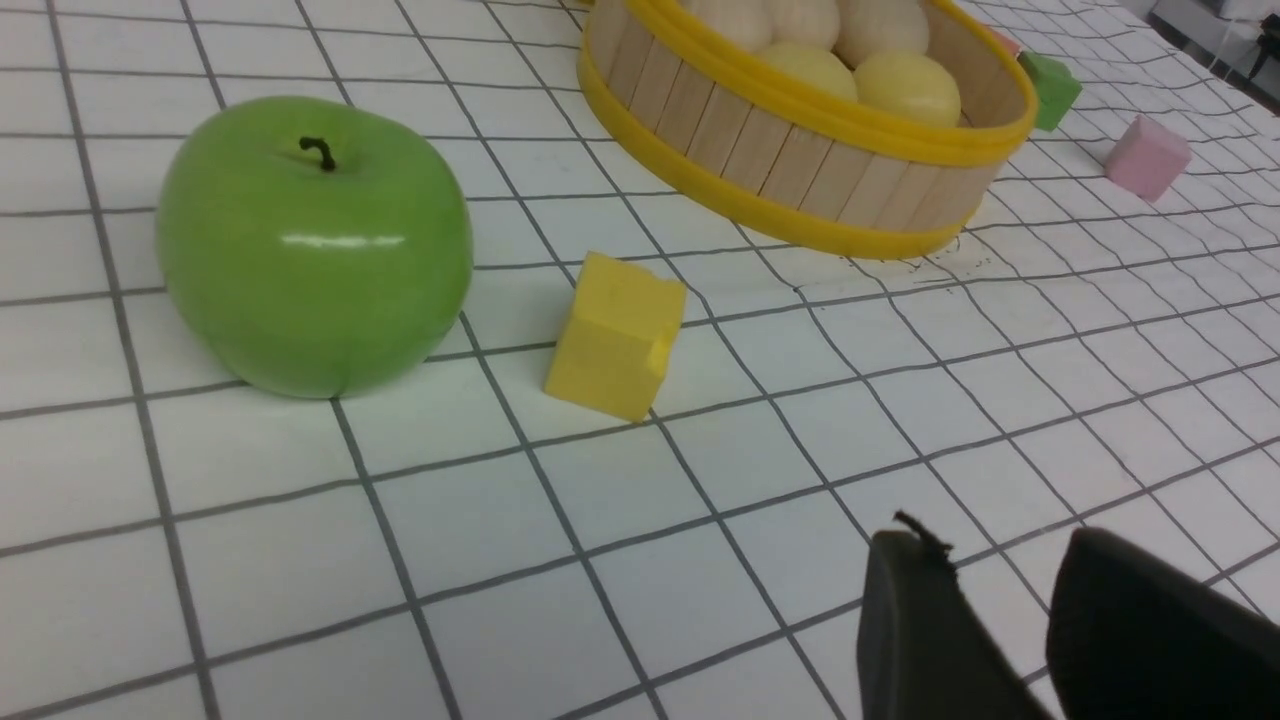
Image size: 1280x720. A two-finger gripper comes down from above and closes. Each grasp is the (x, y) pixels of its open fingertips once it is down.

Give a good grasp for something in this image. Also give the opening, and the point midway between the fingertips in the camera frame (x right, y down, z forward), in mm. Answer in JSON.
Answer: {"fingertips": [[523, 327], [688, 381]], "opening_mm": 56, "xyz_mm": [-12, -5, 292]}

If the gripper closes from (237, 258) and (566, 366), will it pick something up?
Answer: No

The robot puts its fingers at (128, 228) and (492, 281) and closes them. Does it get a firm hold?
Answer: Yes

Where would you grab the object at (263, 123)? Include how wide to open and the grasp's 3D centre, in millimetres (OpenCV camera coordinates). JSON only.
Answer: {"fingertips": [[138, 209], [491, 287]], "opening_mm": 89, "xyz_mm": [-85, -32, 239]}

